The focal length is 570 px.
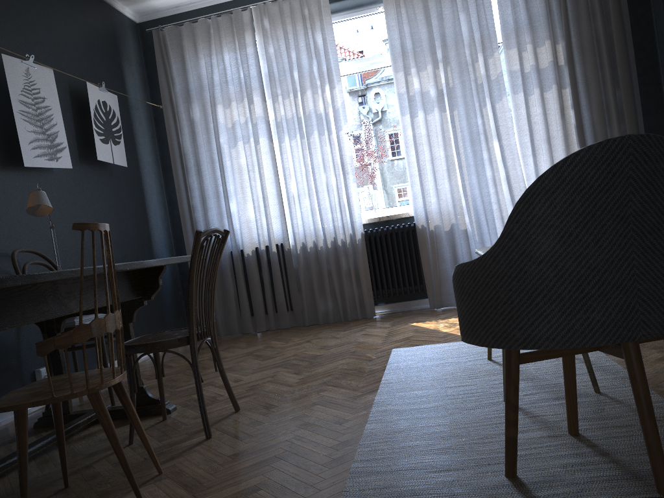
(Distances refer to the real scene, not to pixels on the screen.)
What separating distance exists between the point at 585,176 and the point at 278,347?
3.10 metres

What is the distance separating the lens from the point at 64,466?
1923 millimetres

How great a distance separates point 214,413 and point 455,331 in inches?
67.9

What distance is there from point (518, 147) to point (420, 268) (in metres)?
1.24

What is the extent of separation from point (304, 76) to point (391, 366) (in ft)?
9.42

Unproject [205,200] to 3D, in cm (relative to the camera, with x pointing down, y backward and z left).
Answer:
(-51, -510, 112)

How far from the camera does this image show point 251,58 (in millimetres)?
4964

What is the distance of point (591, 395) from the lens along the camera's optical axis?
6.69 feet

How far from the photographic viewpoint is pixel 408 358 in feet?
10.1

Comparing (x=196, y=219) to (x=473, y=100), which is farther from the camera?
(x=196, y=219)

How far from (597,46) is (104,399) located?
430 centimetres

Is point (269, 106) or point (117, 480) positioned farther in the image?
point (269, 106)

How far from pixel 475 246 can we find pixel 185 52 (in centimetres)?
303

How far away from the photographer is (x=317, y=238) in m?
4.87

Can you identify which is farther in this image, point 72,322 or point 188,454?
point 72,322

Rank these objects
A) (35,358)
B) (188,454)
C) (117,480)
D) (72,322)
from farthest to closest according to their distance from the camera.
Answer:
(35,358)
(72,322)
(188,454)
(117,480)

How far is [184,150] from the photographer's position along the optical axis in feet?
16.8

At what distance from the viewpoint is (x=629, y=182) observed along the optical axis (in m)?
1.24

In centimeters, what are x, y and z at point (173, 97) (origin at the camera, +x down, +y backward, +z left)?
(-142, -508, 140)

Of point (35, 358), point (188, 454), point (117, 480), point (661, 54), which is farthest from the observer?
point (661, 54)

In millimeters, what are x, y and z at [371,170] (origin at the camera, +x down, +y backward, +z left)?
(-777, -5077, -346)

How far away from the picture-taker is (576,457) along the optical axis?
5.10 feet

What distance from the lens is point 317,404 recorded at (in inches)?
97.7
